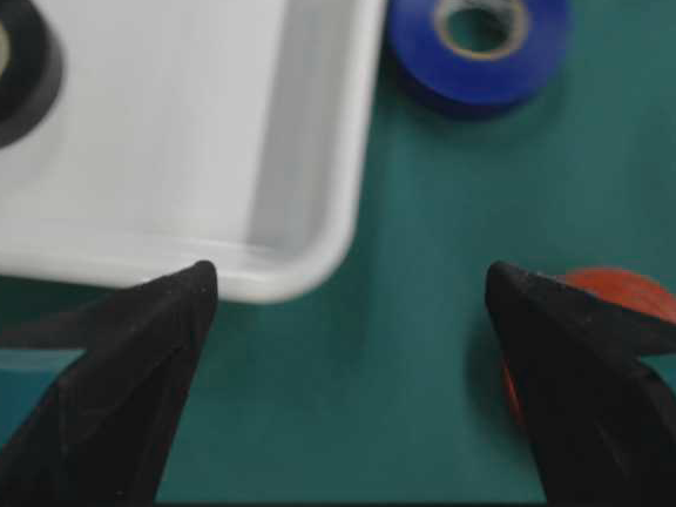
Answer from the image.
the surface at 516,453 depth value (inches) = 11.2
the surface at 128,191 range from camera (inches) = 11.9
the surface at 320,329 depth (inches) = 11.5
